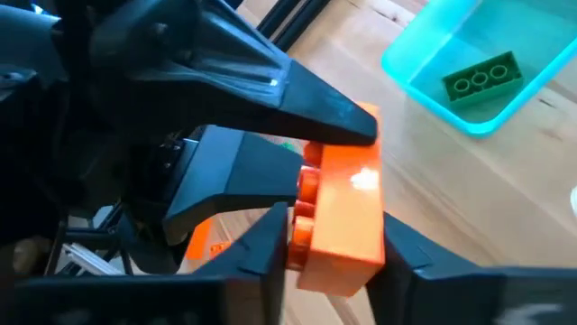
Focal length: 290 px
Quick one: depth of the green brick seen at (491, 79)?
a) 13.3 cm
b) 28.9 cm
c) 19.6 cm
d) 42.5 cm
=> b
How wide is the green brick seen at (491, 79) where the fingers would close on it?
a) 8.1 cm
b) 0.9 cm
c) 3.9 cm
d) 1.9 cm
=> c
How far is the green brick seen at (491, 79) away from the orange block seen at (341, 260)?
a) 50.7 cm
b) 30.1 cm
c) 85.2 cm
=> b
